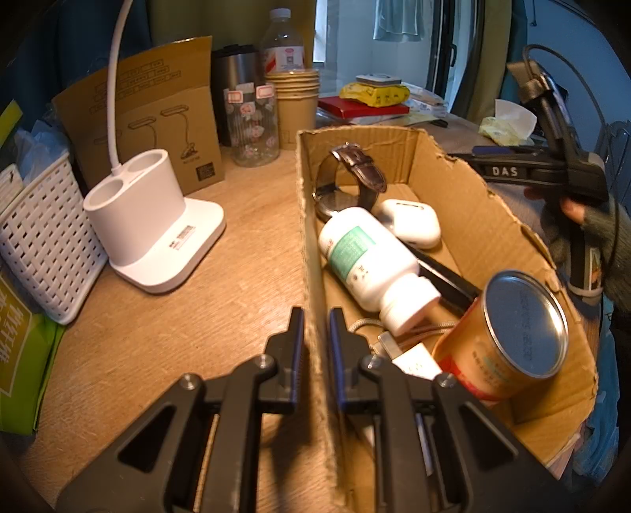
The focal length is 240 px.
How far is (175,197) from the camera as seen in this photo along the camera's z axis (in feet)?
0.618

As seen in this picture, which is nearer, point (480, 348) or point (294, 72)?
point (480, 348)

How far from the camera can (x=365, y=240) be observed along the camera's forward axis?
0.433ft

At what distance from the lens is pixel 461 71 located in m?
0.748

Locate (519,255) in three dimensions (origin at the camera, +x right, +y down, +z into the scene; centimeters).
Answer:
(12.3, 0.1, 10.6)

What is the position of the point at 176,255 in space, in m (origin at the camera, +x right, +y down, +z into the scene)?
(-0.106, 0.001, 0.166)

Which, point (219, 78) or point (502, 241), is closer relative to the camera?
point (502, 241)

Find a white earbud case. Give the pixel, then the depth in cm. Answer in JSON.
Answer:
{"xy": [414, 221], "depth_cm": 17.3}

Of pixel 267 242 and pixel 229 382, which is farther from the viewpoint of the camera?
pixel 267 242

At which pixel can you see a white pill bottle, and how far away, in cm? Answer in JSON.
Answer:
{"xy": [375, 261], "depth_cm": 12.4}

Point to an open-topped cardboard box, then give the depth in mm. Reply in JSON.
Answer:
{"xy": [465, 205], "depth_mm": 154}

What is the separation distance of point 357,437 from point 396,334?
60 mm

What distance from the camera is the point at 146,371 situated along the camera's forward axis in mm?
114

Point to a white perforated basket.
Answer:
(43, 233)

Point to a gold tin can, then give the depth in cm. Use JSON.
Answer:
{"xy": [509, 343], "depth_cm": 6.5}

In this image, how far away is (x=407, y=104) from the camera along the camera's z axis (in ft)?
1.454

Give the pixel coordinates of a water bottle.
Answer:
(282, 43)

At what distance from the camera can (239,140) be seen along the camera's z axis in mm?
259

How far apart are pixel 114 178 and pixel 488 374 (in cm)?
27.1

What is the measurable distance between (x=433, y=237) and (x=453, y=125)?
1.576ft

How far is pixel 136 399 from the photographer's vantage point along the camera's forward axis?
100 mm

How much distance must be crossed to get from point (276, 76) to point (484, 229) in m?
0.279

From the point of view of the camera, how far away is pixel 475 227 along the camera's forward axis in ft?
0.477
